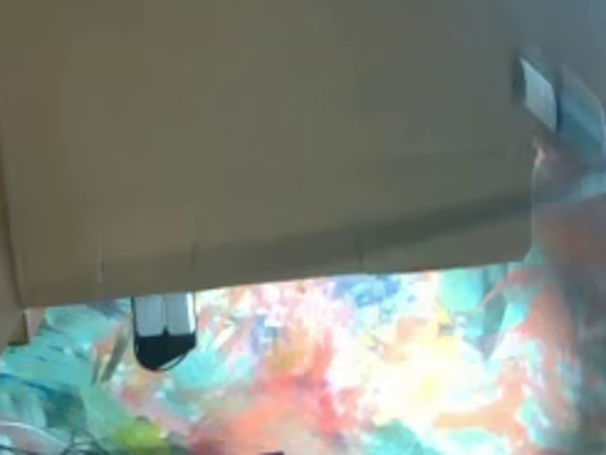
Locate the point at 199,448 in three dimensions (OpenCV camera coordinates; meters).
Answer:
(-0.342, 0.723, 2.586)

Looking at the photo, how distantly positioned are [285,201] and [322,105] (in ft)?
0.40

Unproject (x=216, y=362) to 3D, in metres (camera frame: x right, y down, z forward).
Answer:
(-0.280, 0.429, 2.539)

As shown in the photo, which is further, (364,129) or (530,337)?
(530,337)

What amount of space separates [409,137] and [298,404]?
5.738 ft

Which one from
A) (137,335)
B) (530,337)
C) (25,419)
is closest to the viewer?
(137,335)

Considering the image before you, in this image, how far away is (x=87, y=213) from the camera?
0.95m

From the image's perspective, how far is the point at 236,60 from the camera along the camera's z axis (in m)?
0.93

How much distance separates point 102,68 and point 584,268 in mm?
2052

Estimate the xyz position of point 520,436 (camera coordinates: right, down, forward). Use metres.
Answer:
(0.684, 0.678, 2.742)

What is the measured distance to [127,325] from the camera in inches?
97.68

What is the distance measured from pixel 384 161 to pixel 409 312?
65.13 inches

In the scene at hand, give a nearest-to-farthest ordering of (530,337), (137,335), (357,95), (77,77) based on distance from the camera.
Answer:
(77,77) < (357,95) < (137,335) < (530,337)

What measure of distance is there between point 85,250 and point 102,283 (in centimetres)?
4.7

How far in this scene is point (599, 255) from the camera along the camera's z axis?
8.622 ft

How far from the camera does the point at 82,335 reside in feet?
8.15

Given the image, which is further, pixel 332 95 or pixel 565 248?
pixel 565 248

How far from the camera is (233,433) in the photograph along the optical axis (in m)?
2.59

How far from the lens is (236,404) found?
8.441 feet

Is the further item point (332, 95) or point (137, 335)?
point (137, 335)

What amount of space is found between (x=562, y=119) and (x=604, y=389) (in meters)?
1.94

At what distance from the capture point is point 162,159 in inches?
37.26

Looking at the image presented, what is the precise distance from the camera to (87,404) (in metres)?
2.52
